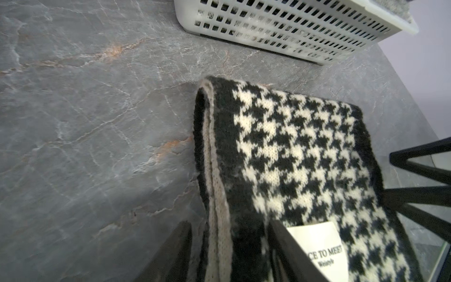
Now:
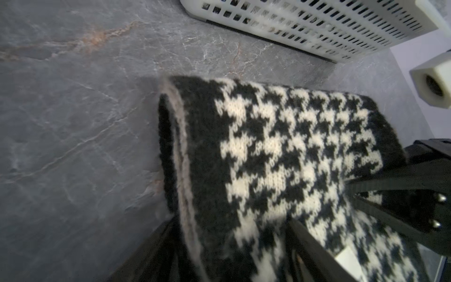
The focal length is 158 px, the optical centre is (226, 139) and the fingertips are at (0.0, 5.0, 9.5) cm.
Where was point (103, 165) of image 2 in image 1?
[118, 140]
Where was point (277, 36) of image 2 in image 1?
[260, 43]
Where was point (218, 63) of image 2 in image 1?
[210, 67]
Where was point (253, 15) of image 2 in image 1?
[236, 27]
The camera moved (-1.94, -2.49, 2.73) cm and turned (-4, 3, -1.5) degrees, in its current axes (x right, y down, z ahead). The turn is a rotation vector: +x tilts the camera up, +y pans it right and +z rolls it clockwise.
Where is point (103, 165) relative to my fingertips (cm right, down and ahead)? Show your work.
Same point in image 1: (118, 140)
Lens distortion: small
Corrected for the turn = (118, 140) rotated by (4, -3, 1.5) degrees = (105, 126)
Shift in y = 126 − 165 = -39 px
Pixels from centre = 126 − 139 = -13 px
Depth = (focal length × move down − pixels from centre × move ahead) / shift = (158 × (-2.49) − (-13) × 2.73) / (-39) = (-393.42 − (-35.49)) / (-39) = -357.93 / (-39) = 9.2 cm
Right of the camera = (x − centre x) × depth / focal length = (103 − 226) × 9.2 / 158 = -7.2 cm
Down from the camera = (y − centre y) × depth / focal length = (165 − 139) × 9.2 / 158 = 1.5 cm
From the fingertips = (right, down, depth) − fingertips = (-7.2, 1.5, 9.2) − (0.0, 5.0, 9.5) = (-7.2, -3.5, -0.3) cm
Between the fingers? no
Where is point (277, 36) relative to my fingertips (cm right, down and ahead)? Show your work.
Same point in image 1: (260, 43)
Lens distortion: small
Corrected for the turn = (260, 43) rotated by (4, -3, 1.5) degrees = (256, 29)
Shift in x = 256 − 277 = -21 px
Pixels from centre = 256 − 226 = 30 px
Depth = (focal length × move right − pixels from centre × move ahead) / shift = (158 × (-1.94) − 30 × 2.73) / (-21) = (-306.52 − 81.9) / (-21) = -388.42 / (-21) = 18.5 cm
Right of the camera ≈ 6.0 cm
Down from the camera ≈ -11.3 cm
From the fingertips = (right, down, depth) − fingertips = (6.0, -11.3, 18.5) − (0.0, 5.0, 9.5) = (6.0, -16.3, 9.0) cm
Between the fingers? no
